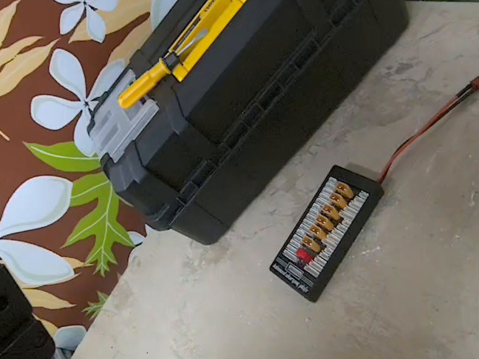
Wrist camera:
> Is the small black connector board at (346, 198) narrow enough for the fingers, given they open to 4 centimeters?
No
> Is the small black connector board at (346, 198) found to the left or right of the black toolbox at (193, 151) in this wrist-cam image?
Right
